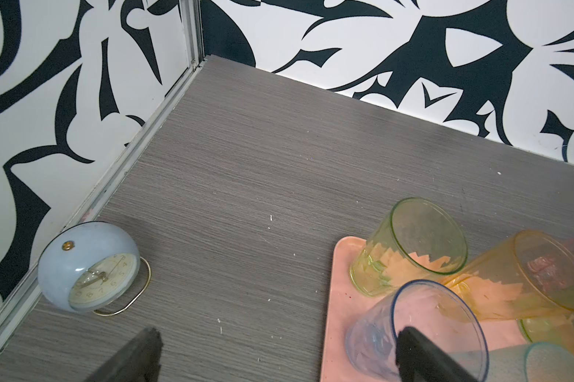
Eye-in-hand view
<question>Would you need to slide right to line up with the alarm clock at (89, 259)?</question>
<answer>No.</answer>
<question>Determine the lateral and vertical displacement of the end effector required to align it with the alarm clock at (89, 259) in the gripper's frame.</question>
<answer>Left: 181 millimeters, then down: 68 millimeters.</answer>
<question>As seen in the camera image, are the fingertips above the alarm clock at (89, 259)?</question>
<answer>No.</answer>
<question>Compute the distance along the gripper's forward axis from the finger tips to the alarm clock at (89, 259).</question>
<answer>134 millimeters.</answer>
